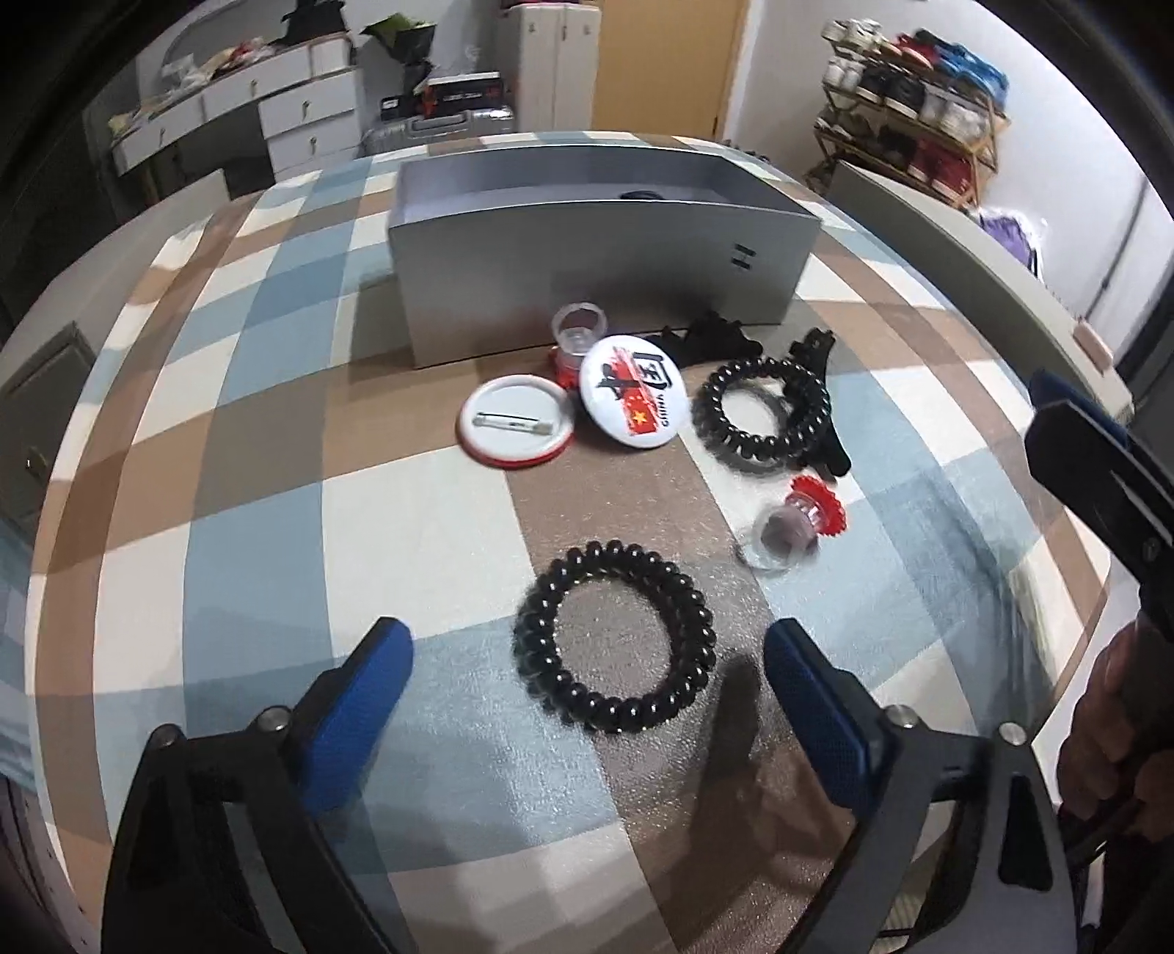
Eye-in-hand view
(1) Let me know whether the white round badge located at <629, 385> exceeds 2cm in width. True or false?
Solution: True.
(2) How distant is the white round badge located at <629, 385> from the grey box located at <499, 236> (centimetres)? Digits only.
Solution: 7.1
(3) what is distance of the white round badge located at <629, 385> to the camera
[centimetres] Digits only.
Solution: 15.3
